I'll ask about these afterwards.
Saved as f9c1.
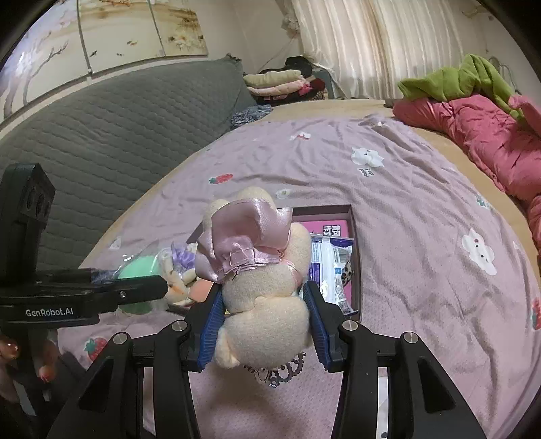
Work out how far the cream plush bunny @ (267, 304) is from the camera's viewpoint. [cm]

Its depth is about 9.2 centimetres.

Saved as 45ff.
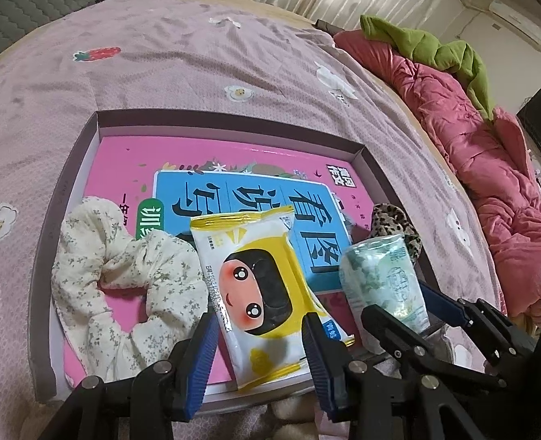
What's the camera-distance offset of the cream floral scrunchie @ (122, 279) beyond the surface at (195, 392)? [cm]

It's 4.6 centimetres deeper.

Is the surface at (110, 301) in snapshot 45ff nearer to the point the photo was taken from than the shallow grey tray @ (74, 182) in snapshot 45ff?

Yes

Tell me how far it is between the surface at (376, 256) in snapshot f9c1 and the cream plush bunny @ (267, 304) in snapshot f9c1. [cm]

Approximately 24.6 centimetres.

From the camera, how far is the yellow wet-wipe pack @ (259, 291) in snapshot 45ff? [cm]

Somewhere near 14.0 centimetres.

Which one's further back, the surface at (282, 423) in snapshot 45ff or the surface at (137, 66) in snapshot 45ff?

My answer is the surface at (137, 66) in snapshot 45ff.

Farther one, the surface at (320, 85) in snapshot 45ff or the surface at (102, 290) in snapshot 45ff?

The surface at (320, 85) in snapshot 45ff is farther.

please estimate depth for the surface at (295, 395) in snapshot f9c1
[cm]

About 17.2 centimetres.

